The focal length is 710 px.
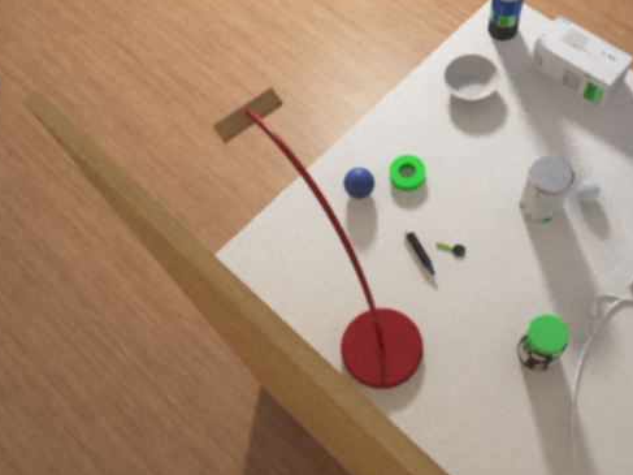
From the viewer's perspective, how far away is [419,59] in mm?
2333

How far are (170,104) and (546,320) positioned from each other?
1.66m

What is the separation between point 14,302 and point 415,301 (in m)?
1.42

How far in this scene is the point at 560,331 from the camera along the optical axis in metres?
1.03

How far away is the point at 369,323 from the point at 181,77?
152.3cm

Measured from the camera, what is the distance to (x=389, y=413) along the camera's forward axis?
1.12m

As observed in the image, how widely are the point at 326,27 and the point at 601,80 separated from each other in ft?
4.42

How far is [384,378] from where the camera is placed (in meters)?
1.12

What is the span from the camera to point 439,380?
113.0cm

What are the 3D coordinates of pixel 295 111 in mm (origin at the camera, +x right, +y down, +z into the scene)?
(-66, -407, 2305)

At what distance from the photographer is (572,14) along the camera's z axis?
233.4 cm

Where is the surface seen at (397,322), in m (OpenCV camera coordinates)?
(0.132, 0.139, 1.161)

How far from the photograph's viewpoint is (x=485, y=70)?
4.438 ft

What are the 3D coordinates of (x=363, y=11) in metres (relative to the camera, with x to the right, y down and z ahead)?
(0.161, -0.778, 2.447)

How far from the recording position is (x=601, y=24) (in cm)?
230.5

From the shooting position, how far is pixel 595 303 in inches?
45.10
